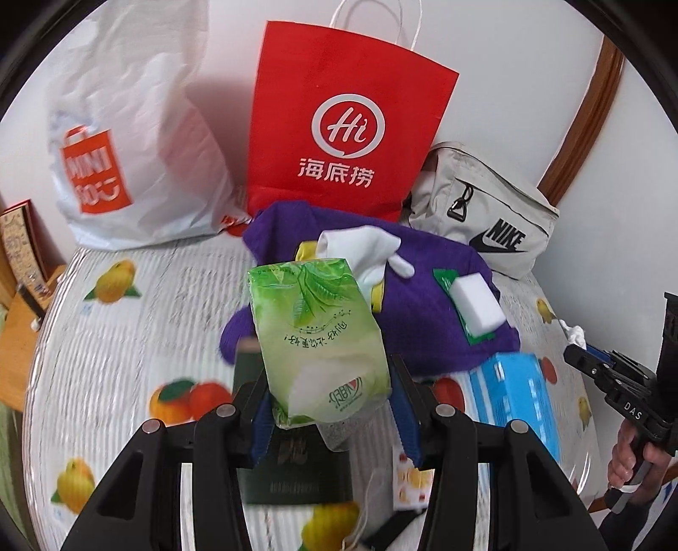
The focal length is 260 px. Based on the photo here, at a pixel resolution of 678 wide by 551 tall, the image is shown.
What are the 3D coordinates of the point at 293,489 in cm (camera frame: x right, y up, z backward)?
(-2.5, -11.9, -12.6)

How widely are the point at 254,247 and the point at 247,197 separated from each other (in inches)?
4.43

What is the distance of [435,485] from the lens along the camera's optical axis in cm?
5.1

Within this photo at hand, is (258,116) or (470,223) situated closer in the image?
(258,116)

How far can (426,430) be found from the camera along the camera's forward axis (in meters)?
0.069

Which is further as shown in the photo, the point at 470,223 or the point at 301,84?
the point at 470,223

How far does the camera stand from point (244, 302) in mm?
268

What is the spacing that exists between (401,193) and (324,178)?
11.0 cm

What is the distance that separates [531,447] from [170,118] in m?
0.306

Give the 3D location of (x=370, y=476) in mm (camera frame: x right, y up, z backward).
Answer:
(32, -163, -191)

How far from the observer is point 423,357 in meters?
0.238

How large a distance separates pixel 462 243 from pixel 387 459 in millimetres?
350

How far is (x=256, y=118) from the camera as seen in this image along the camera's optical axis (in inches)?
9.40

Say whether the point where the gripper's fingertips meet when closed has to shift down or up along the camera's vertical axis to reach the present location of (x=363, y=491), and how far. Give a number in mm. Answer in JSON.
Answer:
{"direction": "down", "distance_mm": 139}

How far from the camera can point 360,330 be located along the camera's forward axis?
10.7 cm

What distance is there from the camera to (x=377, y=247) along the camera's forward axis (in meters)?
0.257

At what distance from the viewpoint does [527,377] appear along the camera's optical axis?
0.225 meters

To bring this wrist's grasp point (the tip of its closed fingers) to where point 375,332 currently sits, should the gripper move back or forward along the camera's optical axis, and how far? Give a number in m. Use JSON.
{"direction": "back", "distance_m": 0.021}

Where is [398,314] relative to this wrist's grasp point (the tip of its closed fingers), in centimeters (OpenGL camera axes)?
(7.6, 1.1, -17.2)

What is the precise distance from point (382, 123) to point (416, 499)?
15.55 inches

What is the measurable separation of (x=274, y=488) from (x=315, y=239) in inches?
10.98

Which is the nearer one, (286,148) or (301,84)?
(301,84)

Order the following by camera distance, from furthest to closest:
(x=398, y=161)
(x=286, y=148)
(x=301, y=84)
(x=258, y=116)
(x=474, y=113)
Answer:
1. (x=474, y=113)
2. (x=398, y=161)
3. (x=286, y=148)
4. (x=258, y=116)
5. (x=301, y=84)

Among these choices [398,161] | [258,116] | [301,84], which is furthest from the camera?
[398,161]

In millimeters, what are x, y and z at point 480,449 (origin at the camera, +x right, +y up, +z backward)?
(45, -48, -61)

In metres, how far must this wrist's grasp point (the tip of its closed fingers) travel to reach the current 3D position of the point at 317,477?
0.080

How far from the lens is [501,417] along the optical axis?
0.701 ft
